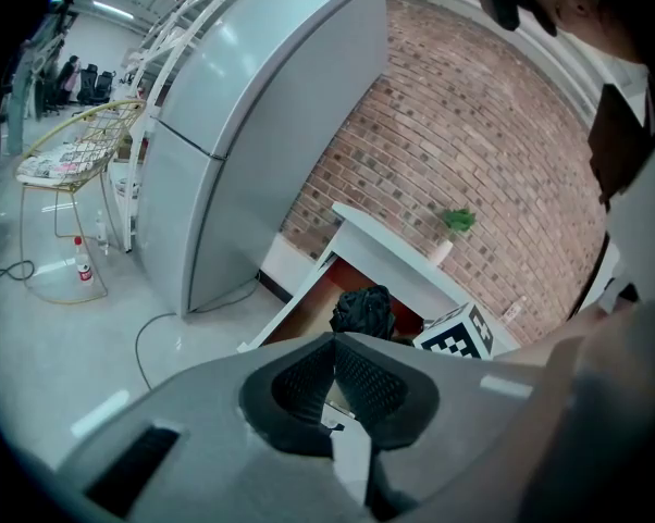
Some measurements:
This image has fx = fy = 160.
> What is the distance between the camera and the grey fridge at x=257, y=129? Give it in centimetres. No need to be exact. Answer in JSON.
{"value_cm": 35}
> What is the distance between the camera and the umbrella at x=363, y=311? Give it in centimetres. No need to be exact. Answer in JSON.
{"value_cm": 21}
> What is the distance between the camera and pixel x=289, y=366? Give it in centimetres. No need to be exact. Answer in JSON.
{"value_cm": 7}
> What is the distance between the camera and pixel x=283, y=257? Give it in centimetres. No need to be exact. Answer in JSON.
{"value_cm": 97}
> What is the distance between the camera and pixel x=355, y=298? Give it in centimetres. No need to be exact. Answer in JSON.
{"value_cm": 23}
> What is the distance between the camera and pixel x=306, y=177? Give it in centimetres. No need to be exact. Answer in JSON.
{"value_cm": 77}
